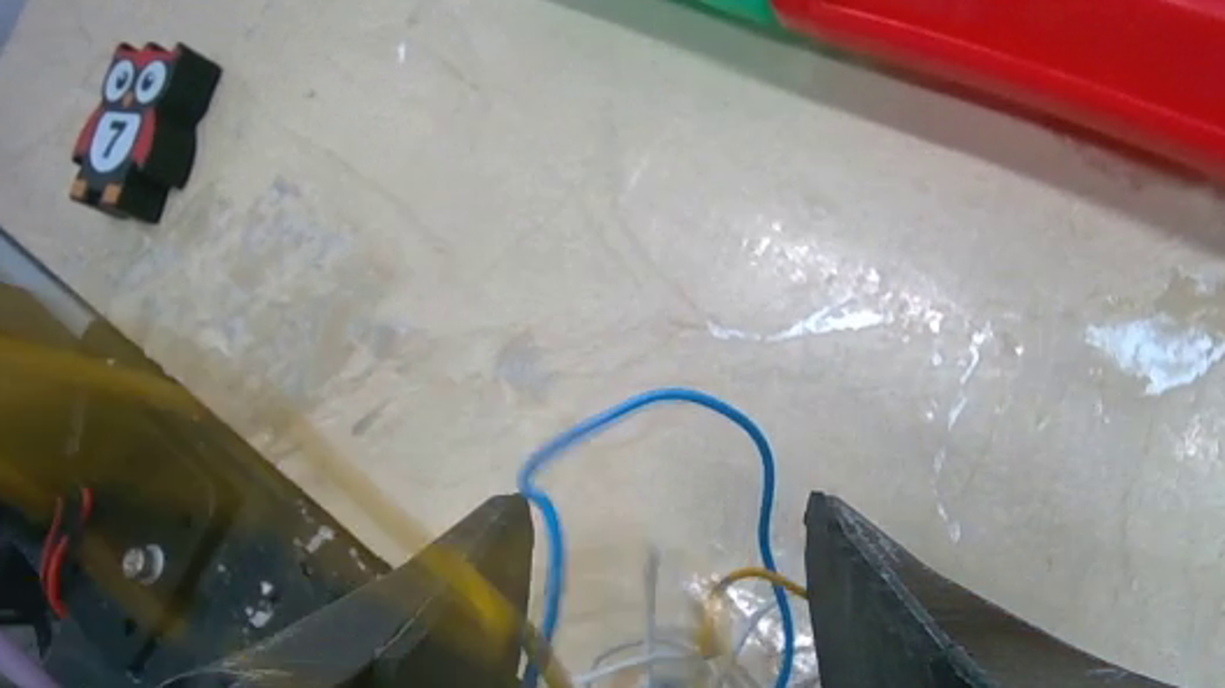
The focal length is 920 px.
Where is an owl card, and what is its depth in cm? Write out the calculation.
Position in the image: (135, 145)
Endpoints: (111, 212), (178, 45)
Apparent size = √((178 - 111)² + (212 - 45)²) = 180 px
Real size ≈ 6.9 cm
Depth = focal length × real size / apparent size = 920 × 6.9 / 180 = 35.3 cm
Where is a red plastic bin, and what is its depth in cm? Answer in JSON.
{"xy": [1082, 1], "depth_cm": 16.3}
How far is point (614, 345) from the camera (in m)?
0.247
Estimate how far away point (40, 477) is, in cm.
32.3
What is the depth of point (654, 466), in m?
0.234
